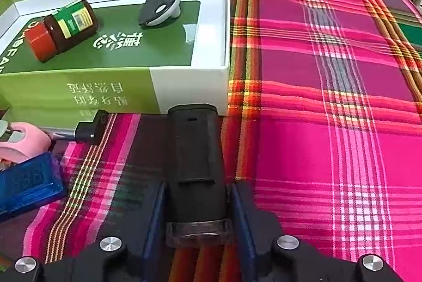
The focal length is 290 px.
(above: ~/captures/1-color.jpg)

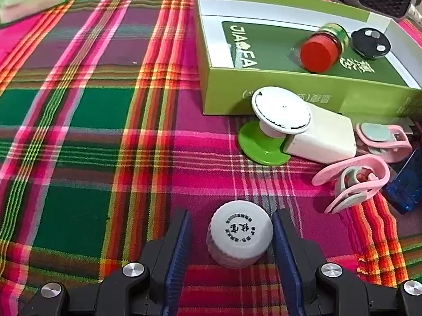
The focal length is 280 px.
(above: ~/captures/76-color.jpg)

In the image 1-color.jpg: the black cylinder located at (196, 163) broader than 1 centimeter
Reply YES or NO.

YES

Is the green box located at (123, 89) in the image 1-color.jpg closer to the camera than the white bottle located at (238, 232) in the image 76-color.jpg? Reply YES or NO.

NO

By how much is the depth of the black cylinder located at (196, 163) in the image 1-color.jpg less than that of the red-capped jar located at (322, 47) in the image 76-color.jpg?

7.9 centimeters

